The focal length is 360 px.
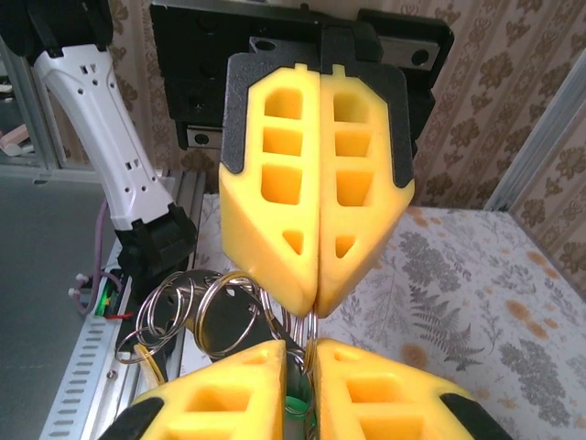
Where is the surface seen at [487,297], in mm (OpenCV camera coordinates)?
(337, 137, 624)

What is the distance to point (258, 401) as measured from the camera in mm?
64

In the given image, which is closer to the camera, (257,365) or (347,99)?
(257,365)

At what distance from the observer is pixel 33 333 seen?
447 mm

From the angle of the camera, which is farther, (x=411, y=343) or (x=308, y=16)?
(x=411, y=343)

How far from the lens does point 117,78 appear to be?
627mm

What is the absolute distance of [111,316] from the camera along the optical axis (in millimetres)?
470

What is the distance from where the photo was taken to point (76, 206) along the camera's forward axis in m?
0.630

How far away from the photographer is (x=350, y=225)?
0.088 metres

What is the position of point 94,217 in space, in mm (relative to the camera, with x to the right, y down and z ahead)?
(-349, -3, 616)

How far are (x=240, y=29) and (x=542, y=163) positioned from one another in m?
0.912

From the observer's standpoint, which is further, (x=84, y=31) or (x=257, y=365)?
(x=84, y=31)

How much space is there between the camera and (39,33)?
32.8 centimetres

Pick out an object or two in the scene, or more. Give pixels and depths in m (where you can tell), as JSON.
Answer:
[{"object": "keyring", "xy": [224, 280]}, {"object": "green key", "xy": [295, 403]}, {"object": "table", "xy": [476, 302], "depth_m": 0.610}]

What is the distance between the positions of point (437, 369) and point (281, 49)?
515mm

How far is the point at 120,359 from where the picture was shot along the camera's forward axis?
0.430 meters

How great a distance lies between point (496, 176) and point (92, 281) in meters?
0.888

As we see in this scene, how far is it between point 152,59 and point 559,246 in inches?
35.15
